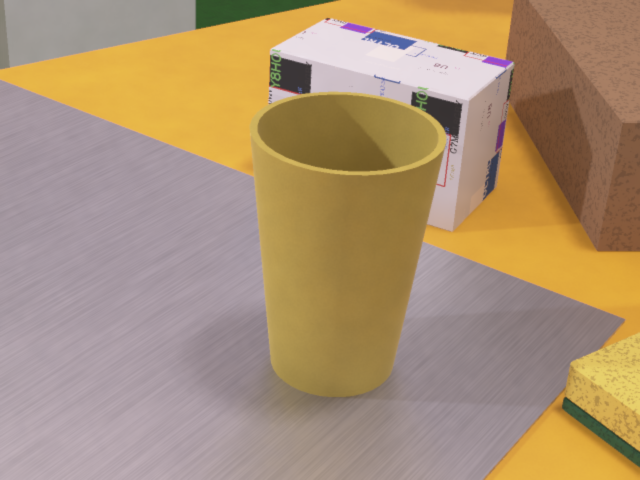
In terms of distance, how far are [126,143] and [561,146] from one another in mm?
252

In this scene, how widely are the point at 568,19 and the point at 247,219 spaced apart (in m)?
0.24

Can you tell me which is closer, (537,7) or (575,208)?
(575,208)

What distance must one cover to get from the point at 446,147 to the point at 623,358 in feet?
0.53

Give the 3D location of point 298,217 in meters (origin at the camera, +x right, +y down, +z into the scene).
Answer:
(-0.008, -0.008, 0.429)

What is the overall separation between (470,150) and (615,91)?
8.1 centimetres

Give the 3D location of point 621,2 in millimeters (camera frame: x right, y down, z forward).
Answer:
(189, -149, 720)

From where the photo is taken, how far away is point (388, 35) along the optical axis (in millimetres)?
640

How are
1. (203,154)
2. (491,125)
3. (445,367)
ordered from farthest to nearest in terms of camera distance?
(203,154), (491,125), (445,367)

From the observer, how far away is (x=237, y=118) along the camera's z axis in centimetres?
71.7

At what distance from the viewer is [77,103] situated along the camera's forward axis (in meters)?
0.72

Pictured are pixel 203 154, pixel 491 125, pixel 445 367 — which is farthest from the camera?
pixel 203 154

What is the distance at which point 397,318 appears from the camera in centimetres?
46.8

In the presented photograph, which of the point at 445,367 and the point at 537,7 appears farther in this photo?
the point at 537,7

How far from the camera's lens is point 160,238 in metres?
0.58

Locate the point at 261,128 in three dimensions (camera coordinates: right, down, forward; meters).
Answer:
(-0.023, -0.044, 0.453)

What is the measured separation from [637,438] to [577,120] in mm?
229

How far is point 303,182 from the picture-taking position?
41.8cm

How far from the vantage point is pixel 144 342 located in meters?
0.50

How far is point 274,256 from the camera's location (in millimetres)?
450

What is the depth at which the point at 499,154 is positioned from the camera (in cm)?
64.0

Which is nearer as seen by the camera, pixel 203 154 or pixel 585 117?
pixel 585 117

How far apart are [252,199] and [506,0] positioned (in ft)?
1.37
